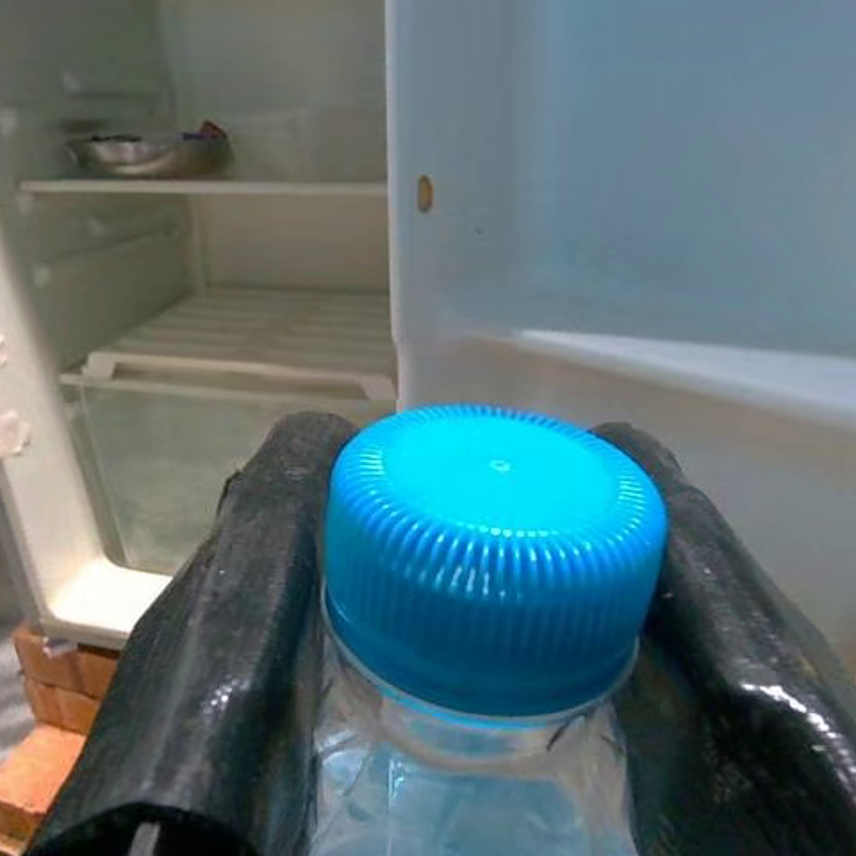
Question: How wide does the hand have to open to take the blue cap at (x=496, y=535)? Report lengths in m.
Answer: About 0.030 meters across.

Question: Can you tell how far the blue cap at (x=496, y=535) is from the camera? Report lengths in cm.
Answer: Roughly 6.0 centimeters from the viewpoint.

